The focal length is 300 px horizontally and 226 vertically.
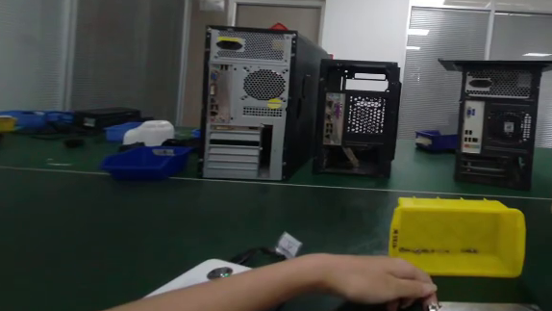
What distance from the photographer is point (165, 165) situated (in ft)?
2.54

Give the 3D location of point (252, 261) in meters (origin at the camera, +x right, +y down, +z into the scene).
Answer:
(-0.018, 0.154, 0.422)

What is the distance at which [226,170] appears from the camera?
30.39 inches

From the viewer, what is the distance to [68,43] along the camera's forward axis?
3.08 meters

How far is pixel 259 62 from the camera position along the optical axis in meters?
0.65

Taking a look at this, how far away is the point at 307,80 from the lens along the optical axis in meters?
0.71

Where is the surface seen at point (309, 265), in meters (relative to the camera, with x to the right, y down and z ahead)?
(0.029, 0.109, 0.270)

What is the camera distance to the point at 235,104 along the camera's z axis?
70.5 cm

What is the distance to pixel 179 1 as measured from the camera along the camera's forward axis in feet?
12.57

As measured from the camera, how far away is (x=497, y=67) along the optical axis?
0.53 metres

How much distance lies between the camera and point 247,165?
0.75 m
